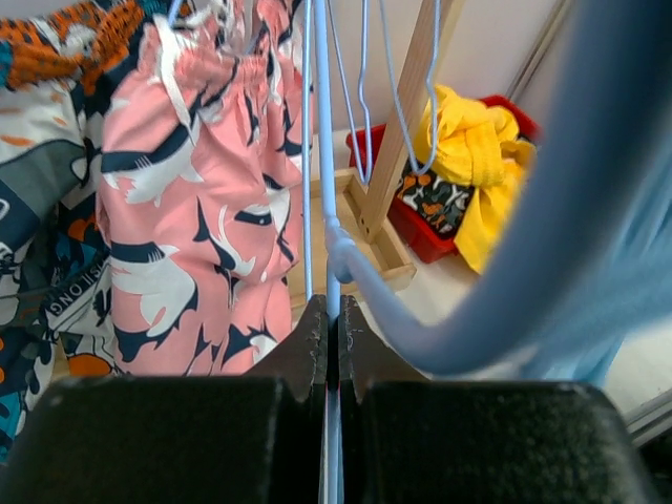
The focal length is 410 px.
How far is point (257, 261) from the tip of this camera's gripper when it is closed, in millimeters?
251

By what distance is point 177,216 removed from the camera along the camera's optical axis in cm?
27.5

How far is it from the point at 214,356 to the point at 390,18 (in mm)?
648

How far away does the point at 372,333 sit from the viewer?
104 mm

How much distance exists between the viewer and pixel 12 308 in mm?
360

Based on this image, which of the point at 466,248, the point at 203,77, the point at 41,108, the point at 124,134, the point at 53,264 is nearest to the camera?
the point at 124,134

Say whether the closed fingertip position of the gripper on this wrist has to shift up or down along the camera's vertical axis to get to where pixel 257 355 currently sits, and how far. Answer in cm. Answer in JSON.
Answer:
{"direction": "down", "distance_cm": 11.0}

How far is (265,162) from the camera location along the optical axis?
0.439m

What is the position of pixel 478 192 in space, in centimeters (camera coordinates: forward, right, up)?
(64.5, 21.7, 9.7)

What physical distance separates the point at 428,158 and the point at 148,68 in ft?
1.531

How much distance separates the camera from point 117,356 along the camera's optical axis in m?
0.283

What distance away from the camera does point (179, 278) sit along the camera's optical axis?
272 mm

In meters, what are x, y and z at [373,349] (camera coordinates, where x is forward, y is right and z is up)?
(0.093, 0.007, -0.022)

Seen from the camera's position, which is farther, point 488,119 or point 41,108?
point 488,119

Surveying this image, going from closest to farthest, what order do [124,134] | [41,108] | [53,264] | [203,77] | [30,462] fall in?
1. [30,462]
2. [124,134]
3. [203,77]
4. [41,108]
5. [53,264]

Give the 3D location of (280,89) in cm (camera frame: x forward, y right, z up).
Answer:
(40.1, -5.9, 16.2)

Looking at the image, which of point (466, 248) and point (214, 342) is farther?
point (466, 248)

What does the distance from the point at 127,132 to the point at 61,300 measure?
0.896ft

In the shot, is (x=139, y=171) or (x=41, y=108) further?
(x=41, y=108)

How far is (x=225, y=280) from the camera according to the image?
1.139ft

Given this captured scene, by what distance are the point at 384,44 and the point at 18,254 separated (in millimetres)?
681

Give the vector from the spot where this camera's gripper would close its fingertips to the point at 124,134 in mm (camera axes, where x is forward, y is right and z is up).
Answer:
(66, -114, 81)

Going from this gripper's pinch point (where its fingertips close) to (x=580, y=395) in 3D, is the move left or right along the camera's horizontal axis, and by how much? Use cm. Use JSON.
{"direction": "right", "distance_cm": 2.1}

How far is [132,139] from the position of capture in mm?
221

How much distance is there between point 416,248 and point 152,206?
513 mm

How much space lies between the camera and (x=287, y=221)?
51.8cm

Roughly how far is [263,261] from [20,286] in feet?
0.646
